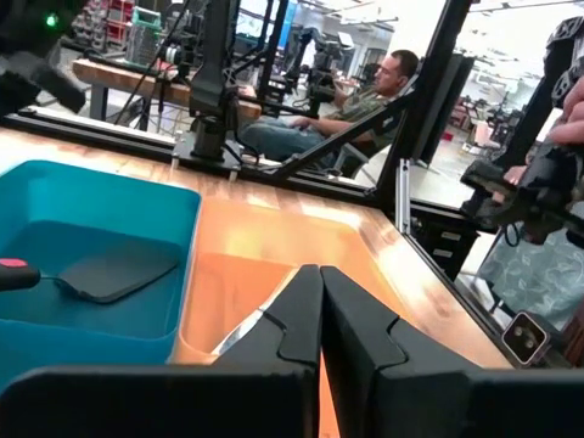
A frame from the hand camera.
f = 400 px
- the spot at <563, 361>/the spot at <50, 349> closer to camera: The spot at <50, 349>
- closer one (the spot at <369, 114>, the spot at <205, 254>): The spot at <205, 254>
- spatial distance the spot at <50, 349> to the spot at <232, 267>: 246 millimetres
- nearest pick (the spot at <219, 263>, the spot at <11, 111>): The spot at <11, 111>
- Euclidean the spot at <563, 361>–the spot at <369, 114>: 552 millimetres
